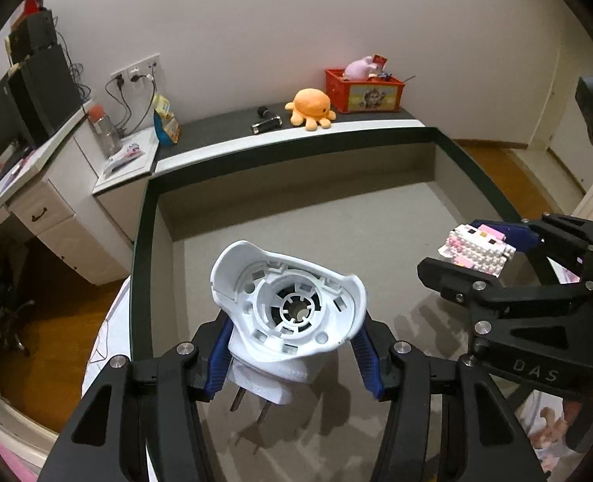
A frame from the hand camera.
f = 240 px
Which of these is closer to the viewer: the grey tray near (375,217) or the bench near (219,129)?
the grey tray
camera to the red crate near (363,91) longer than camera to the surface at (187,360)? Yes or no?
yes
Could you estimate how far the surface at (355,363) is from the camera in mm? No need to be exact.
134 mm
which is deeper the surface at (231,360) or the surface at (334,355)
the surface at (334,355)
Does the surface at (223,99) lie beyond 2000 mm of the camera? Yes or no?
no
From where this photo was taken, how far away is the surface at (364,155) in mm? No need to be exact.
198 mm
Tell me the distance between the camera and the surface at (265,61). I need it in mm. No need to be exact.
831 mm
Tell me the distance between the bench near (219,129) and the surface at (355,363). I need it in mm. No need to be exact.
979 mm
